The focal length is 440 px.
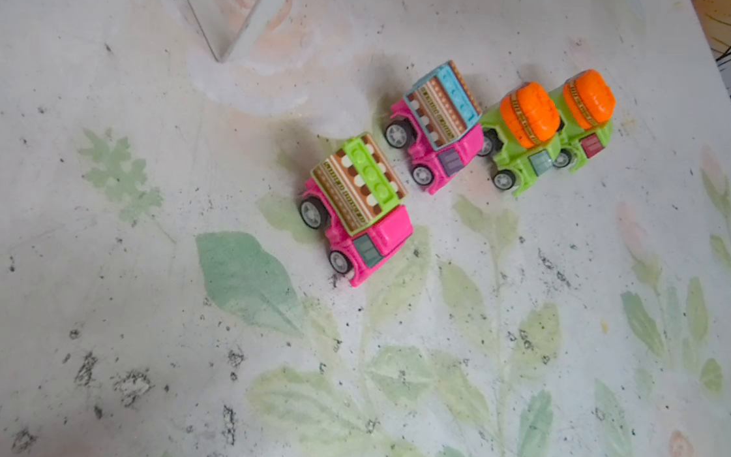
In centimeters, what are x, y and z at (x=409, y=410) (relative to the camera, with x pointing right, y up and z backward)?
(1.7, -7.4, -20.1)

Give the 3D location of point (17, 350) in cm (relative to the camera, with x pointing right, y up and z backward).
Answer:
(-10.2, -3.4, -11.0)

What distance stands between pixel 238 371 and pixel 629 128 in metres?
0.377

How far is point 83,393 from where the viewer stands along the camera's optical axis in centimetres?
11.9

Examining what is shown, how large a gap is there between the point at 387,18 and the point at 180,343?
0.657ft

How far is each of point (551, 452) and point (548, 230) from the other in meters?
0.119

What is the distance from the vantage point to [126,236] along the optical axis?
0.453 ft

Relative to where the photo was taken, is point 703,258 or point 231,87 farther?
point 703,258

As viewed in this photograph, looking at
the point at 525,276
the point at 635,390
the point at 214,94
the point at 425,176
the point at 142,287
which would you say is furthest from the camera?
the point at 635,390

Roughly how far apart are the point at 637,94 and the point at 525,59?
0.150 m

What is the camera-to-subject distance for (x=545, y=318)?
0.921 feet

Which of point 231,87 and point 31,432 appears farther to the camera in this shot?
point 231,87

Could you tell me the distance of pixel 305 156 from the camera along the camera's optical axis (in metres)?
0.198

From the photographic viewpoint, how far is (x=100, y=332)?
0.126 meters

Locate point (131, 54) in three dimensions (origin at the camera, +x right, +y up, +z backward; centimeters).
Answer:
(-8.9, 6.3, -15.5)

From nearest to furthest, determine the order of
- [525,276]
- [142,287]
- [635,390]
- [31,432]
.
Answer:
[31,432]
[142,287]
[525,276]
[635,390]

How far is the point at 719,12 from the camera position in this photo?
0.647 metres

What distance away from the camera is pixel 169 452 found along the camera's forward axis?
0.431ft

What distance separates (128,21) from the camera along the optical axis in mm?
157

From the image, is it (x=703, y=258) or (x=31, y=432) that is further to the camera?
(x=703, y=258)

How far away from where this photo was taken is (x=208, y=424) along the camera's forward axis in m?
0.142

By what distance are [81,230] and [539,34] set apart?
339mm

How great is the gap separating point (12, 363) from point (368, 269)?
5.05 inches
